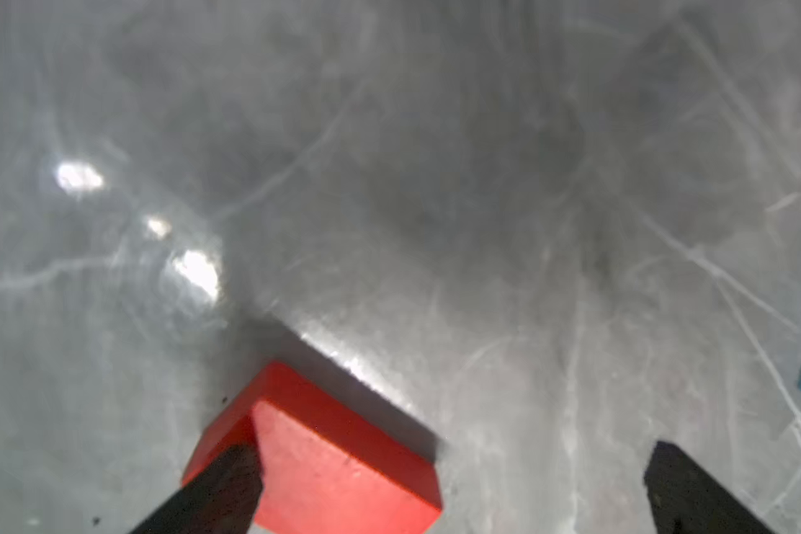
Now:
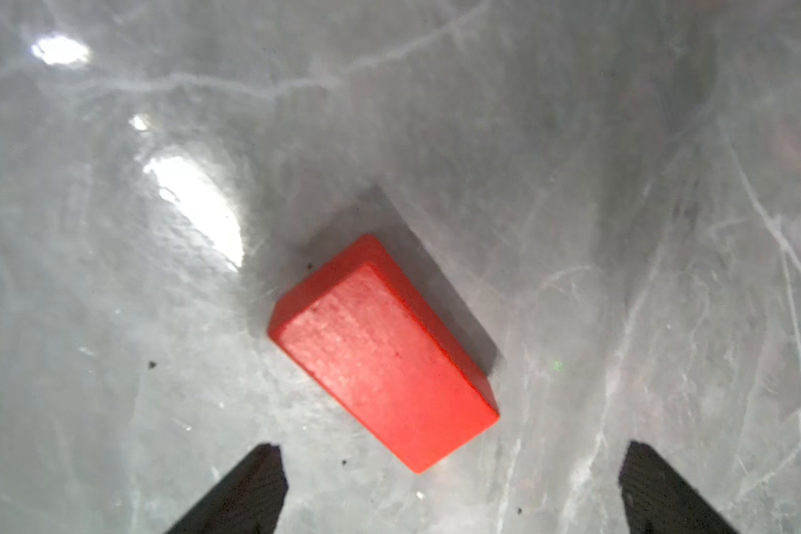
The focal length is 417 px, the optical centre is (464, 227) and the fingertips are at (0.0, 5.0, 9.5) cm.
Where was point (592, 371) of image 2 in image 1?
[545, 435]
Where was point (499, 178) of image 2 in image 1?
[389, 279]
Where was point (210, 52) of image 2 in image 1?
[80, 238]
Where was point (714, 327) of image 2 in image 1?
[665, 365]
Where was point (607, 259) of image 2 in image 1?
[526, 326]
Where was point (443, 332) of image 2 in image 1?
[368, 437]
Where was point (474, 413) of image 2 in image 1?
[413, 513]
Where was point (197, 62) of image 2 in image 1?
[71, 249]
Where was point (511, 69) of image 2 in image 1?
[372, 182]
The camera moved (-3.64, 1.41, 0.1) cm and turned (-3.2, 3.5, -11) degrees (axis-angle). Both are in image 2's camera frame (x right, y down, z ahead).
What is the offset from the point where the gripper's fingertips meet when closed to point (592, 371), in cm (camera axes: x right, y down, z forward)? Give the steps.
Same point in image 1: (545, 435)
Lens distortion: small
Without the rotation = (545, 435) rotated by (3.2, -3.5, 11) degrees = (480, 414)
Parallax in x = 480 - 592 = -112 px
Pixels from centre = 480 - 464 = 16 px
Depth = (focal length · move right - pixels from centre · move ahead) / parallax = (417 · (-3.64) - 16 · 0.1) / (-112) = (-1517.88 - 1.6) / (-112) = -1519.48 / (-112) = 13.6 cm
Right of the camera ≈ 4.2 cm
Down from the camera ≈ 4.4 cm
From the fingertips = (right, down, depth) - fingertips = (4.2, 4.4, 13.6) - (0.0, 5.0, 9.5) = (4.2, -0.6, 4.1) cm
Between the fingers? no
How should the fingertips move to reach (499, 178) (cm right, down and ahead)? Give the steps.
Same point in image 1: (389, 279)
Lens distortion: small
Without the rotation = (389, 279) rotated by (3.2, -3.5, 11) degrees = (356, 238)
Parallax in x = 356 - 499 = -143 px
Pixels from centre = 356 - 464 = -108 px
Depth = (focal length · move right - pixels from centre · move ahead) / parallax = (417 · (-3.64) - (-108) · 0.1) / (-143) = (-1517.88 - (-10.8)) / (-143) = -1507.08 / (-143) = 10.5 cm
Right of the camera = (x - centre x) · depth / focal length = (499 - 464) · 10.5 / 417 = 0.9 cm
Down from the camera = (y - centre y) · depth / focal length = (178 - 227) · 10.5 / 417 = -1.2 cm
From the fingertips = (right, down, depth) - fingertips = (0.9, -1.2, 10.5) - (0.0, 5.0, 9.5) = (0.9, -6.2, 1.0) cm
Between the fingers? no
